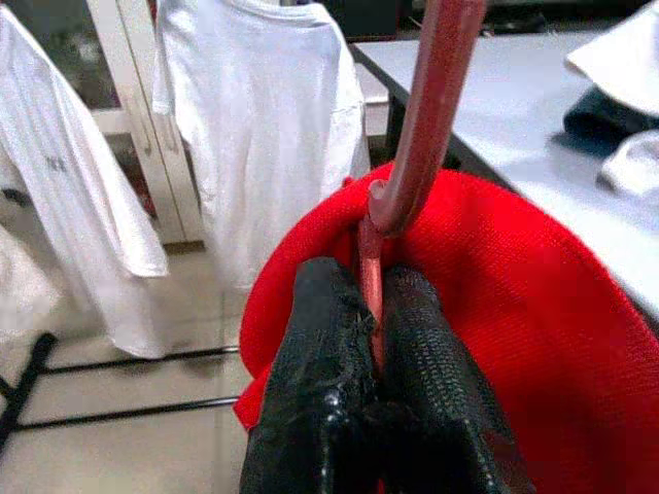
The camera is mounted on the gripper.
Measured from the camera, the spot at pixel (x=222, y=106) is 55.2 centimetres away.
The spot at pixel (x=332, y=361) sits 5.9 centimetres from the camera.
The distance from the camera to the spot at pixel (x=217, y=54) is 51.1 centimetres.
The depth of the spot at pixel (x=626, y=365) is 7.8 centimetres.
The vector from the spot at pixel (x=585, y=120) to the spot at pixel (x=5, y=403) has a length of 106.2 centimetres.
Comparing how far the spot at pixel (x=5, y=403) and the spot at pixel (x=163, y=142) are from the camera, the farther is the spot at pixel (x=163, y=142).
In camera coordinates, the spot at pixel (x=585, y=120) has a depth of 29.1 centimetres.
